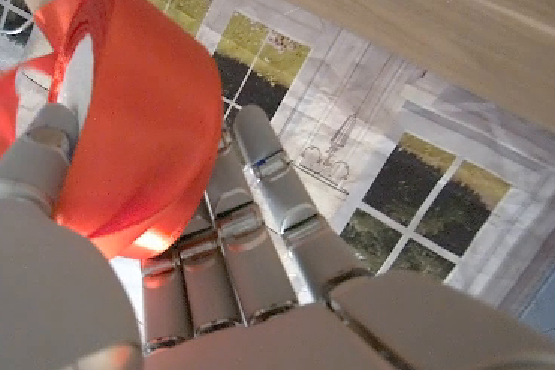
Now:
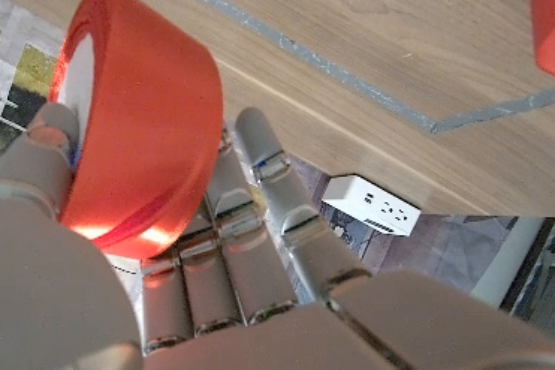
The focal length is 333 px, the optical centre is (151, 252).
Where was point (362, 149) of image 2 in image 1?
out of view
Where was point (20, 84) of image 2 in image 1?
[222, 51]
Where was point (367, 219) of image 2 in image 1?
out of view
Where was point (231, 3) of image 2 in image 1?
out of view
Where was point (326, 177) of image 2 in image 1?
out of view
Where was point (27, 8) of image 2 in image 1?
out of view
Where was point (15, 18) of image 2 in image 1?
out of view
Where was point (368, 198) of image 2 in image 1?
out of view
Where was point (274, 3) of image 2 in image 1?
out of view
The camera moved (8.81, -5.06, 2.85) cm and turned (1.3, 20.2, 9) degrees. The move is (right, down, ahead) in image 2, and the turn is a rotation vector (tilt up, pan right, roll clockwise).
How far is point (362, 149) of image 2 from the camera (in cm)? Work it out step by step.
Match in image 1: out of view, so can't triangulate
Estimated depth ~ 47.5 cm
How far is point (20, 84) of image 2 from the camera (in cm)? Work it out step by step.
Match in image 1: (222, 51)
Lens distortion: small, but non-square pixels can throw off triangulation
Estimated depth ~ 57.5 cm
